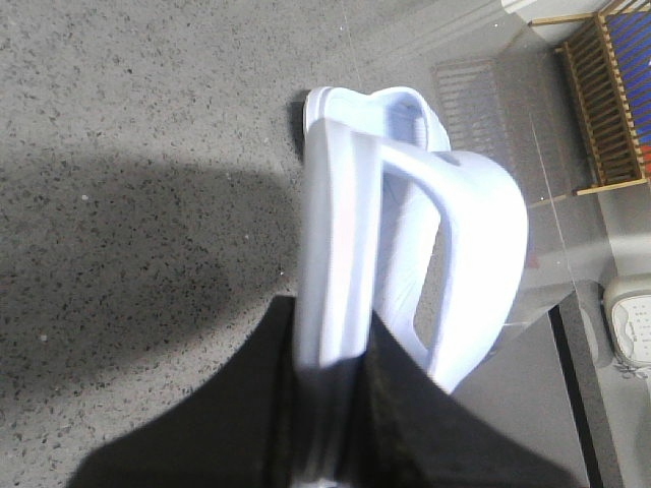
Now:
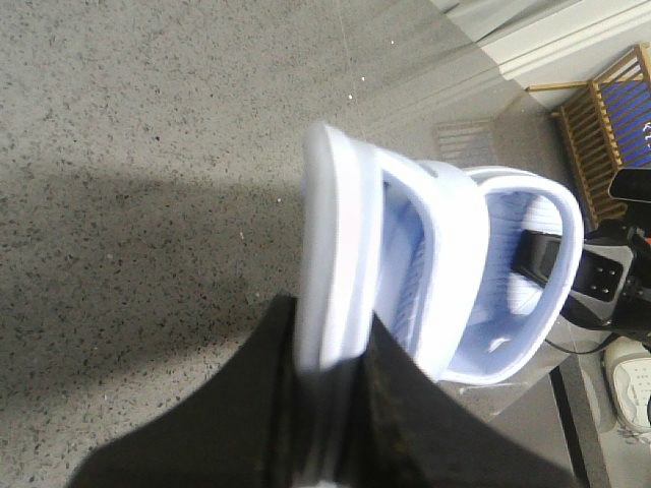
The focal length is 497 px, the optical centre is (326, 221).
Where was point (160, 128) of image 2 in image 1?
[132, 60]
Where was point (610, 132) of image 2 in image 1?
[615, 67]
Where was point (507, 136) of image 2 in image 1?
[508, 73]
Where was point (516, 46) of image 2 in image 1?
out of view
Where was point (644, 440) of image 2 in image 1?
[641, 375]
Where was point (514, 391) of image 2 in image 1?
[512, 331]
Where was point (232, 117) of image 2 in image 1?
[212, 49]
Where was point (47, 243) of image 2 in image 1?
[13, 183]
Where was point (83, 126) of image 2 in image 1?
[46, 57]
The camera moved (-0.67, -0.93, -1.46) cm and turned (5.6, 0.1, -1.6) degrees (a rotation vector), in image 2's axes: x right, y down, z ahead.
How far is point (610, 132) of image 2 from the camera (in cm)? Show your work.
In image 1: (615, 67)
Lens distortion: small
With the camera's turn undone = (615, 67) rotated by (-5.6, -0.1, 1.6) degrees = (610, 127)
Shift in y = 127 - 132 = -5 px, too small to triangulate
Depth ≈ 130.1 cm
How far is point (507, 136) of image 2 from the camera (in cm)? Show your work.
In image 1: (508, 73)
Lens distortion: small
With the camera's turn undone = (508, 73) rotated by (-5.6, -0.1, 1.6) degrees = (506, 130)
Shift in y = 130 - 136 = -6 px, too small to triangulate
Depth ≈ 101.9 cm
